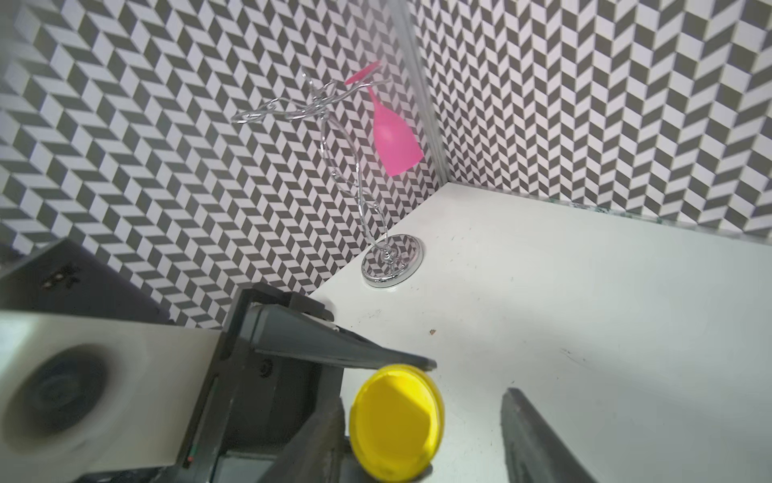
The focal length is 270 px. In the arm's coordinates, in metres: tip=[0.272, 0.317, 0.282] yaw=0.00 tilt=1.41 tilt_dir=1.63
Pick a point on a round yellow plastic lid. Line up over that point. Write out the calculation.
Round yellow plastic lid: at (396, 422)
Spot straight below the gripper: (418, 407)
Offset right in the image ≈ -0.007 m
Offset up in the image ≈ -0.005 m
Image right, in the arm's axes = (cos(yaw), sin(yaw)) = (cos(0.00), sin(0.00)) = (1.000, 0.000)
Image up, in the arm's axes = (-sin(yaw), cos(yaw)) = (0.000, 1.000)
Move = offset right × image right + offset up × image up = -0.007 × (1.000, 0.000) + (-0.005) × (0.000, 1.000) = (-0.007, -0.005) m
Goal = tip + move = (0.272, 0.317) + (-0.007, -0.005) = (0.265, 0.312) m
Length of the move = √((-0.007)² + (-0.005)²) = 0.009 m
Already lined up (within 0.02 m)? 0.009 < 0.02, so yes
